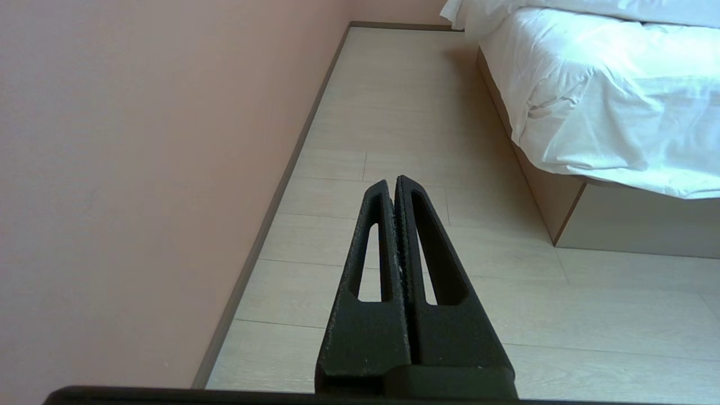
Behind the point at (x=67, y=370), at a greater camera distance, sits the point at (x=444, y=179), by 36 in.
The distance from the point at (x=147, y=301) to the point at (x=67, y=370) is 6 in.
Looking through the camera, the point at (x=576, y=114) is about 31 in away.
The estimated depth of the point at (x=584, y=90) from the camera is 29 in.
